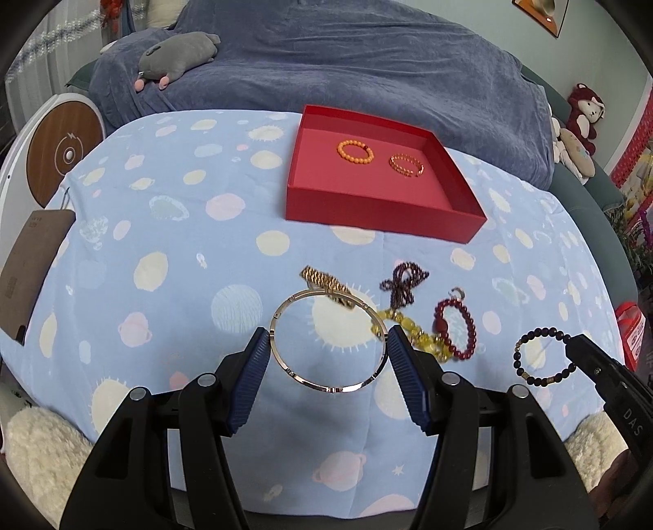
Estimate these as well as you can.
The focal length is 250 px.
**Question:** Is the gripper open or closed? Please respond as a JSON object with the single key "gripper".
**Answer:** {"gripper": "open"}

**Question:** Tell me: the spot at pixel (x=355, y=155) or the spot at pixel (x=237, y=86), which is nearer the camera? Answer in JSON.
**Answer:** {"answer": "spot at pixel (x=355, y=155)"}

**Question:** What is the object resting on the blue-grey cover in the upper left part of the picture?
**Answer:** A grey stuffed toy

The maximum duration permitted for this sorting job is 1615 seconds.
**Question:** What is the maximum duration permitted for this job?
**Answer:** The maximum permitted duration is 1615 seconds.

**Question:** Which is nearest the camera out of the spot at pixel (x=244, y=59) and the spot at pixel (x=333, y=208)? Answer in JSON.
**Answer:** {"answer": "spot at pixel (x=333, y=208)"}

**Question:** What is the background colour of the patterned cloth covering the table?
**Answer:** The background of the cloth is light blue.

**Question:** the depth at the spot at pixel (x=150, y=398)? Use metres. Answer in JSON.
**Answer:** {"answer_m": 0.060}

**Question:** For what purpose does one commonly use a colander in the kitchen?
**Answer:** A colander is commonly used to drain water from foods such as pasta or washed vegetables.

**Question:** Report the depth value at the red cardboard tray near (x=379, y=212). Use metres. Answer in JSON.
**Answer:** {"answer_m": 0.260}

